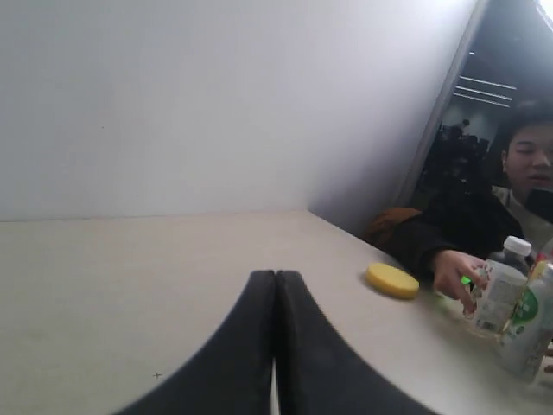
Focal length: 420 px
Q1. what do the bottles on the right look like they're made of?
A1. They look like plastic.

Q2. Which has the larger distance to the camera, the surface at (179, 399) or the flat yellow disc at (393, 280)?
A2. That's the flat yellow disc at (393, 280).

Q3. Answer this for the image: the surface at (379, 63) closer to the camera than the table at (130, 277)?
A3. no

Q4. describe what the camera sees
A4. A dark gripper points over a mostly empty pale table against a plain light wall, with a round yellow object and some bottles on the right where a person in dark clothing is reaching in.

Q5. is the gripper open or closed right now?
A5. It looks closed, with the dark fingers together at the bottom center.

